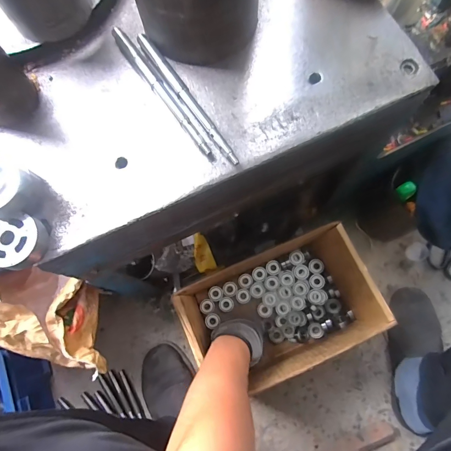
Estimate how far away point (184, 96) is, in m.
0.34
